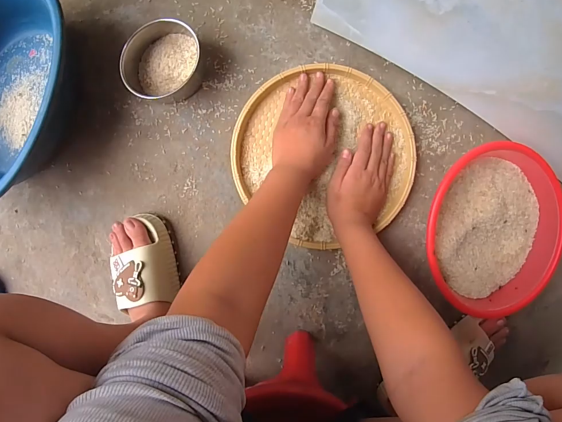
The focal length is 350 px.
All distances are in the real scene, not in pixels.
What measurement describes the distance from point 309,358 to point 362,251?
19.9 centimetres

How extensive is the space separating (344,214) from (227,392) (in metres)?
0.306

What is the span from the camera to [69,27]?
50.5 centimetres

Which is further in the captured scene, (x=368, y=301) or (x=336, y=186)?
(x=336, y=186)

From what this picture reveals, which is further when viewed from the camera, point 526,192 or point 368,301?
point 526,192

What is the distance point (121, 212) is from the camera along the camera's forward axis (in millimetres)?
538

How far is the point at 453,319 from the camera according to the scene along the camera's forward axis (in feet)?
1.744

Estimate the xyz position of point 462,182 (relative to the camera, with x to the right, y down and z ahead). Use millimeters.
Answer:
(279, -44, 492)

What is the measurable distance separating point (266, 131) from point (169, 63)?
0.187 m

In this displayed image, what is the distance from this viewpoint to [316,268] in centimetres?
53.9

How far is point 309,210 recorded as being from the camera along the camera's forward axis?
0.521m

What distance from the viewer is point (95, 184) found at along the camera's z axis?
0.537 metres

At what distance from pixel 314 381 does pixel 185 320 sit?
11.65 inches

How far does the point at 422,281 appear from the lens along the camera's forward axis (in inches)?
21.21

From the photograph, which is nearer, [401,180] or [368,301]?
[368,301]

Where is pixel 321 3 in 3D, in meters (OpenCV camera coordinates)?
(0.062, -0.307, 0.458)

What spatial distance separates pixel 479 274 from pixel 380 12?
1.383 feet

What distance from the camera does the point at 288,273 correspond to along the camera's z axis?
54.1 cm

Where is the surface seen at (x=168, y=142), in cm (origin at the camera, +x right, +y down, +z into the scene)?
(-17.6, -10.7, 52.8)

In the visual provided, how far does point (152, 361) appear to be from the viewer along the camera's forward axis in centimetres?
19.3

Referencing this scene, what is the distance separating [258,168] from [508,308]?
43.8 centimetres
